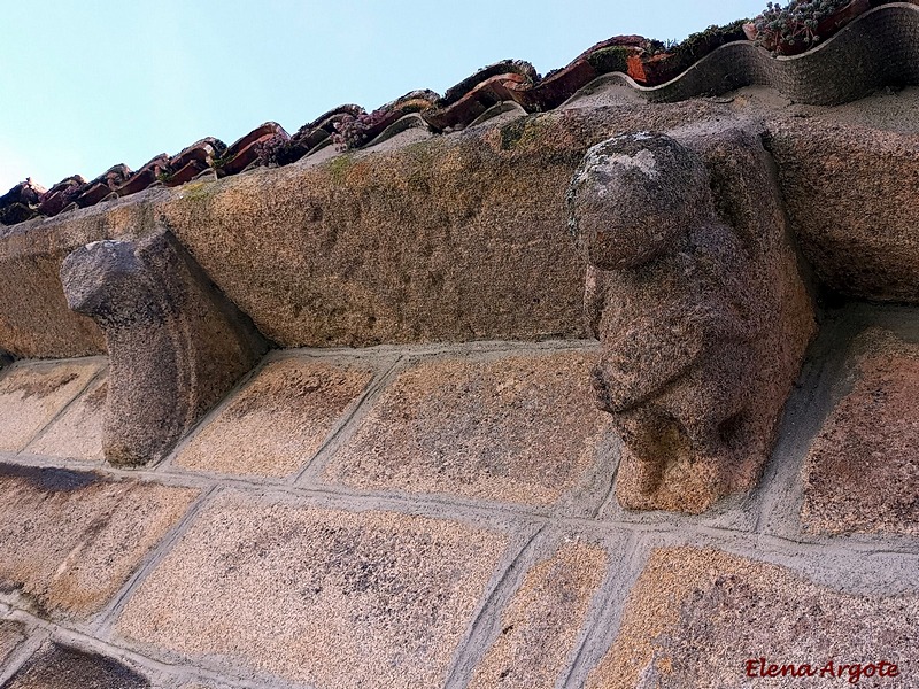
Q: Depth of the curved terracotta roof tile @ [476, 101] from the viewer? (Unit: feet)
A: 6.1ft
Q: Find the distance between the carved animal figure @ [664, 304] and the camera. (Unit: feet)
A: 4.6ft
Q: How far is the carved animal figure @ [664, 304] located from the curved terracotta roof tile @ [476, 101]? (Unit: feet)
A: 2.0ft
